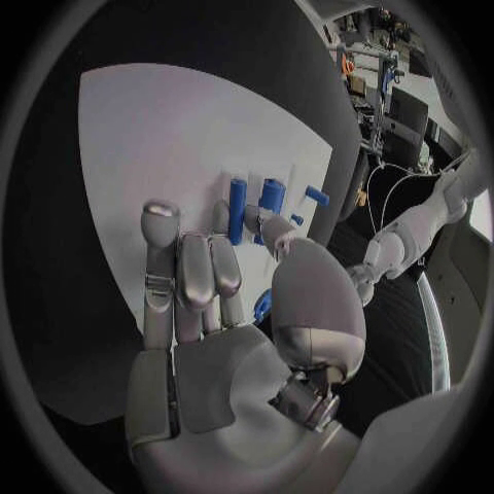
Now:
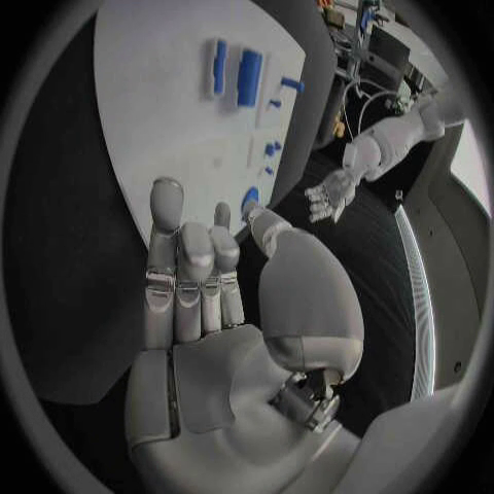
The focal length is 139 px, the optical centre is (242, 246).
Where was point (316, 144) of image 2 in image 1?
[340, 218]
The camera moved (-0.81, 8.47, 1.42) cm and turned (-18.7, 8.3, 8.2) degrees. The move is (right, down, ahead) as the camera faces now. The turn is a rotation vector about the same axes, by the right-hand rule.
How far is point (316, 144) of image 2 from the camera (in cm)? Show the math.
Match in image 1: (340, 218)
Lens distortion: too large to triangulate
Estimated depth ~ 116.5 cm
